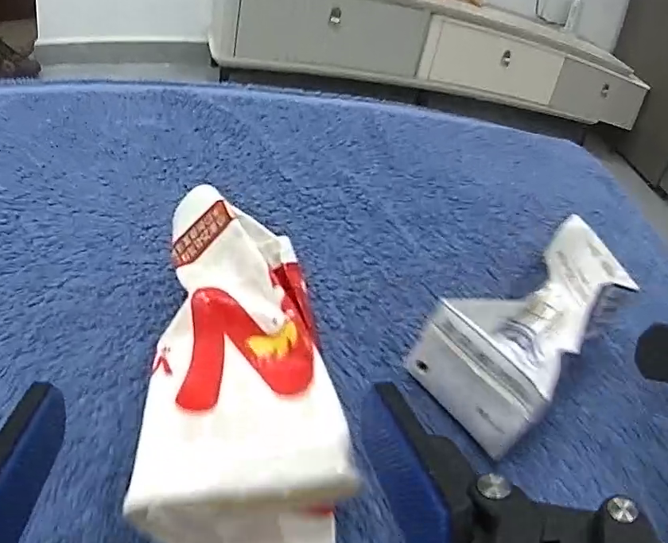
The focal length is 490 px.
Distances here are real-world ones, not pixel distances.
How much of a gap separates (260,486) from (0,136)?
0.261m

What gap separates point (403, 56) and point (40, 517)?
1.520 m

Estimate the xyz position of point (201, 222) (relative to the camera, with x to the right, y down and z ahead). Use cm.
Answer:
(-4.8, -1.8, 17.2)

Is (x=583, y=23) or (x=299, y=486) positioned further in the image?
(x=583, y=23)

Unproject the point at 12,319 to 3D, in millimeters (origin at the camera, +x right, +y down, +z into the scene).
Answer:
(-121, 20, 157)

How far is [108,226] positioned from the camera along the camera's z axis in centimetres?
20.8

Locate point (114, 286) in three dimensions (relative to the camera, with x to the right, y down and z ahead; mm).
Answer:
(-88, 7, 184)

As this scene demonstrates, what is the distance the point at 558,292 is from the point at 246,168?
178 mm

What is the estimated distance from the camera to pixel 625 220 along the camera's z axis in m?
0.361

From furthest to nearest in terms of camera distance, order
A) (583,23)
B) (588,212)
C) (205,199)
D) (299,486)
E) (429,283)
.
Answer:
(583,23), (588,212), (429,283), (205,199), (299,486)

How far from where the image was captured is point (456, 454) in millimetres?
91

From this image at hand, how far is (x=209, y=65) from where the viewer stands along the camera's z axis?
152.2 centimetres

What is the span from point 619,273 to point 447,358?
0.393 feet

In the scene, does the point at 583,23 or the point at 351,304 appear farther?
the point at 583,23

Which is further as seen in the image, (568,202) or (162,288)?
(568,202)

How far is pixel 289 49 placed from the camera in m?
1.303

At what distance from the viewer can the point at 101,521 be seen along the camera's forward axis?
11.9 centimetres

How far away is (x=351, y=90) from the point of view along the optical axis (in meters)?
1.554

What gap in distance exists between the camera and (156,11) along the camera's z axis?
4.468 ft

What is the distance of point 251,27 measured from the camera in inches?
48.01

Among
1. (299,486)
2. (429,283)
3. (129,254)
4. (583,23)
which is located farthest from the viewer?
(583,23)

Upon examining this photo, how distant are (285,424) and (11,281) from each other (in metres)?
0.132

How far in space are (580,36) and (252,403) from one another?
228.6 cm
